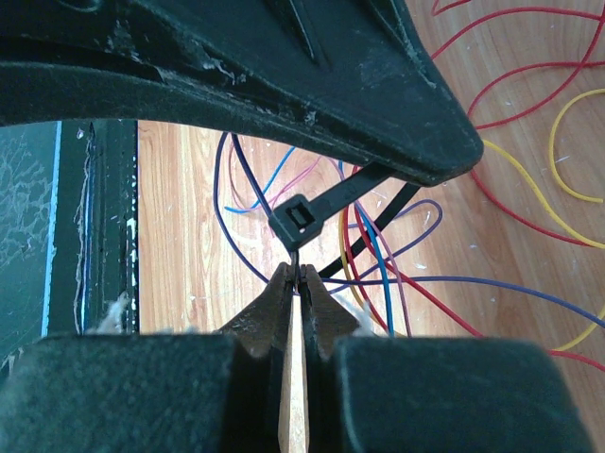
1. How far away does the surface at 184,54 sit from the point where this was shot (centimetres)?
6.7 cm
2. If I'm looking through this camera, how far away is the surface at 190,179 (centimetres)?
30.8 cm
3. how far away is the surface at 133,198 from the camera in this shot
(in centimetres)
33.9 cm
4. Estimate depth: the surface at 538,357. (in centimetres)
3.3 cm
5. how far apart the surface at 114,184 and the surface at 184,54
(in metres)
0.331 m
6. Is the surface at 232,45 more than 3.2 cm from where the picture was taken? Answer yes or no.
Yes
